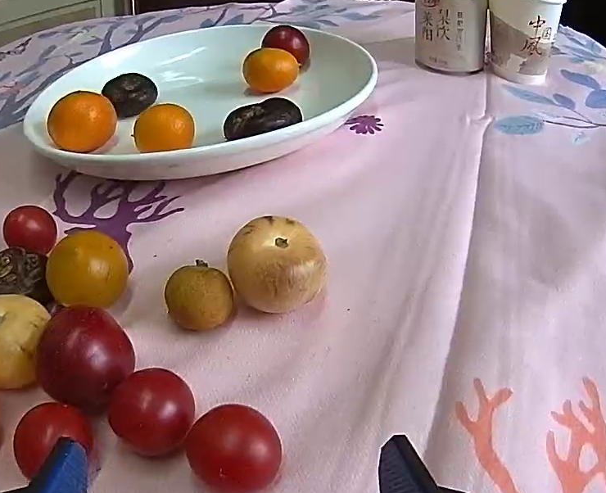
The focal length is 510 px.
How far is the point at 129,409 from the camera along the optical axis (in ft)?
0.499

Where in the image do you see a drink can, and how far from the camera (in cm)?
(451, 20), 38.5 cm

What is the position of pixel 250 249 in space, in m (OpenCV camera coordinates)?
(-0.021, 0.001, 0.201)

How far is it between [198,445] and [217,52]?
381 mm

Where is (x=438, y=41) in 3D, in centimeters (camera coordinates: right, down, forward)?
(12.0, -17.9, 40.3)

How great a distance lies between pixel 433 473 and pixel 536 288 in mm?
102

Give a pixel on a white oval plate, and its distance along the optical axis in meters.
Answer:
[314, 133], 0.281 meters

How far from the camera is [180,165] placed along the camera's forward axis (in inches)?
10.14

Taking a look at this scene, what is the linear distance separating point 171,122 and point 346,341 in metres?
0.166

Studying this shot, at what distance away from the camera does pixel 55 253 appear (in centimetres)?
20.7

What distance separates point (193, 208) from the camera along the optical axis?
10.58 inches

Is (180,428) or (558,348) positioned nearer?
(180,428)

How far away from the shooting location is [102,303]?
20.7cm

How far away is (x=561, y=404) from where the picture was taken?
0.166m

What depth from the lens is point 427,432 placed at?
16.2 centimetres

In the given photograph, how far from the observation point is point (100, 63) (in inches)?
15.81

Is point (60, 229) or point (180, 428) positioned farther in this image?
point (60, 229)

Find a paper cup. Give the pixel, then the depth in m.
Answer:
(523, 31), 0.366 m

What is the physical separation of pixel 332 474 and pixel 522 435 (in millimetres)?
70

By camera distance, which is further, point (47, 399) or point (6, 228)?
point (6, 228)

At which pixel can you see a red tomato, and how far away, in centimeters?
(234,449), 14.0 centimeters

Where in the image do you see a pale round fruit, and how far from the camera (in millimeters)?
[278, 264], 197 millimeters
